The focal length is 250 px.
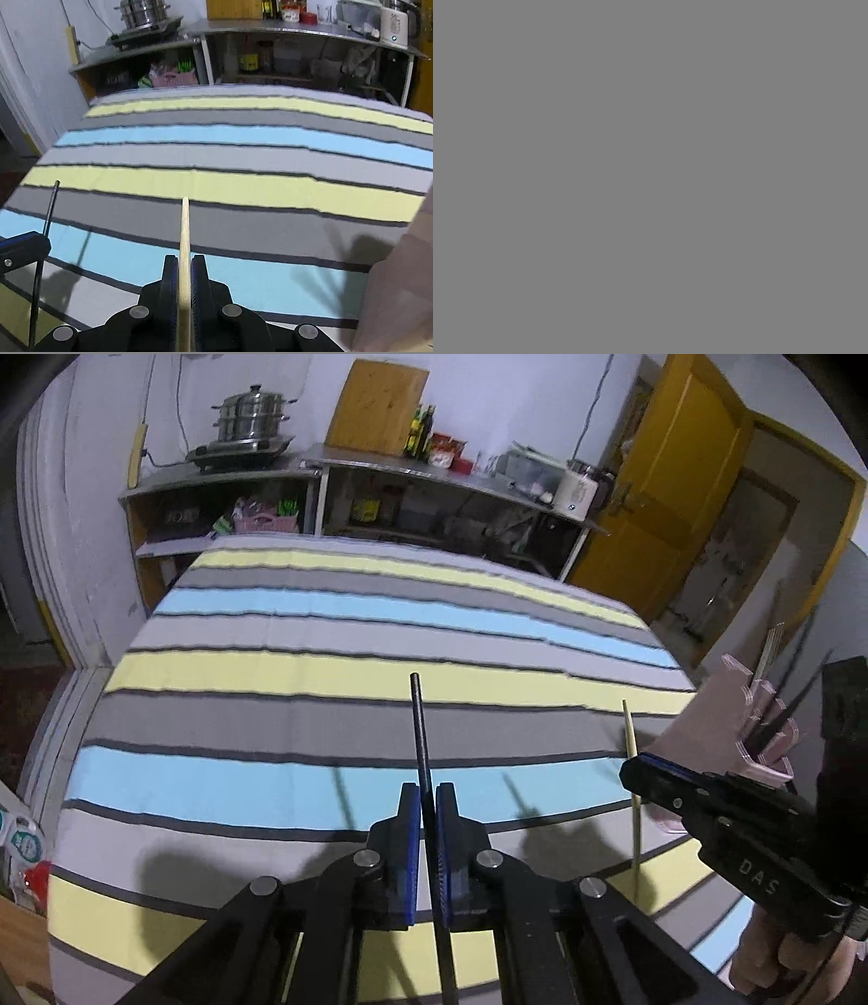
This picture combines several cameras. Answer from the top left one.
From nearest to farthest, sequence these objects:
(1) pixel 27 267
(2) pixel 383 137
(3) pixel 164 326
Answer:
1. (3) pixel 164 326
2. (1) pixel 27 267
3. (2) pixel 383 137

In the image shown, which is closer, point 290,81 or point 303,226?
point 303,226

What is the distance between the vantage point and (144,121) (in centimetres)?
40.3

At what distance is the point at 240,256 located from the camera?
0.670ft

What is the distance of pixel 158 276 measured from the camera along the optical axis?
19.7 centimetres

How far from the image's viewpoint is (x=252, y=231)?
0.22 metres

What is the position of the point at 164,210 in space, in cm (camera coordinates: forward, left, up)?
(25.2, 5.5, -3.6)

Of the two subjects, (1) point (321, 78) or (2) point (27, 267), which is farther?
(1) point (321, 78)

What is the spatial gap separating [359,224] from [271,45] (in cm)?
128.8

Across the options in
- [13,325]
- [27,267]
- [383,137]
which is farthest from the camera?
[383,137]

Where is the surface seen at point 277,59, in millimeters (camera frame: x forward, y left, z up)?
(1252, -364, 661)

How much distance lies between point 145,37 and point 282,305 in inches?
46.74

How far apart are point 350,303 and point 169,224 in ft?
0.60

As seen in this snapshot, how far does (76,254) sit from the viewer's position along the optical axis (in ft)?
0.72

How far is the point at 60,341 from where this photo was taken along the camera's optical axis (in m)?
0.05

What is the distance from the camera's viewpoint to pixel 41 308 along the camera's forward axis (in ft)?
0.56

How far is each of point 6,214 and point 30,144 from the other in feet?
3.81

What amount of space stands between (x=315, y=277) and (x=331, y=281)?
0.01m

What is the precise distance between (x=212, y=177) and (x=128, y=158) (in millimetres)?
130

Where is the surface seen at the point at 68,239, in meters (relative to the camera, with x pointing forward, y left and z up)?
(0.234, 0.165, -0.069)

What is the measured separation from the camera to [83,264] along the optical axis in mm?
209

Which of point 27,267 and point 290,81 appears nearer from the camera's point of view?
point 27,267

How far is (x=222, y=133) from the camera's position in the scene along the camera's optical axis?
0.35 metres
